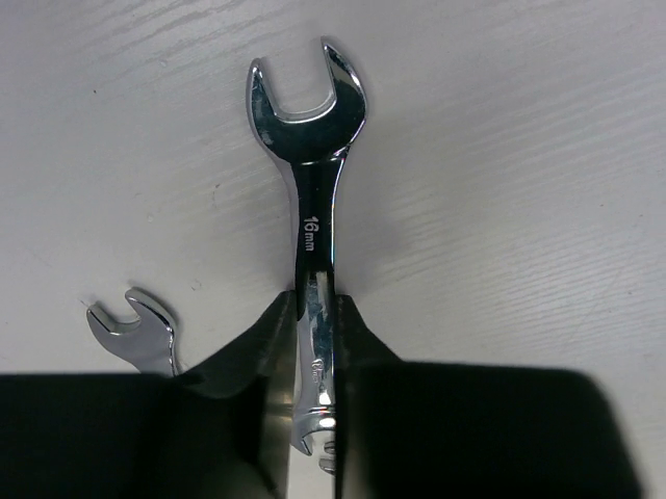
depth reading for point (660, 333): 15 cm.
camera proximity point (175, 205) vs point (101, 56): Point (101, 56).
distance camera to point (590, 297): 14 cm.
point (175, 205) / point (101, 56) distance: 4 cm.
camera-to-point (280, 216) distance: 13 cm.
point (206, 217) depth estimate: 13 cm.
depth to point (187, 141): 12 cm.
